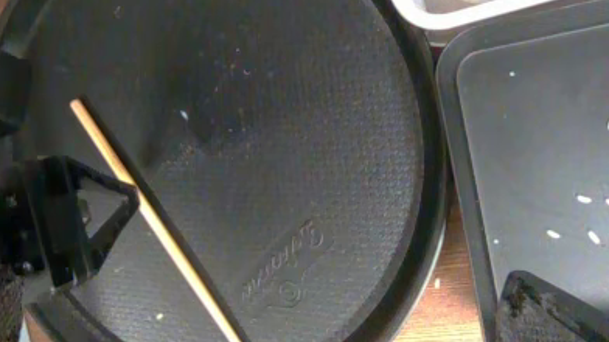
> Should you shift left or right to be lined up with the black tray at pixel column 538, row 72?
Pretty sure it's right.
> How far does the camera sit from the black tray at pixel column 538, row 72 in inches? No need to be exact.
That's 11 inches.
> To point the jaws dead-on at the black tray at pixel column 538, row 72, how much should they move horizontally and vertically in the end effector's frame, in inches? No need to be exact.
Shift 6 inches to the right and 1 inch down.
